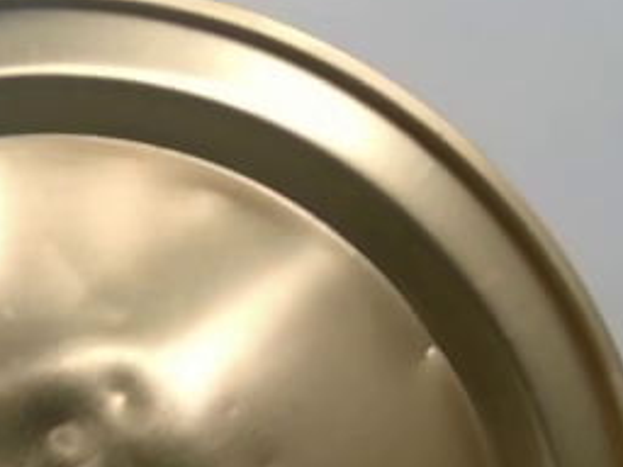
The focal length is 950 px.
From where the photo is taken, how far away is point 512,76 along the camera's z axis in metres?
0.402

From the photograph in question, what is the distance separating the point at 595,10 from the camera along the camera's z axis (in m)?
0.406

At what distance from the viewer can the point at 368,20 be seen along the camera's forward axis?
1.336ft

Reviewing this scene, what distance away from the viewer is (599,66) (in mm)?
402

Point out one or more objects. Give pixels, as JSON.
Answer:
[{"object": "gold lid", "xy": [281, 400]}]

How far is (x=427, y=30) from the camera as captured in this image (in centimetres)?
40.7

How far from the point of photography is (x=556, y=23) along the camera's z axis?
40.5 centimetres
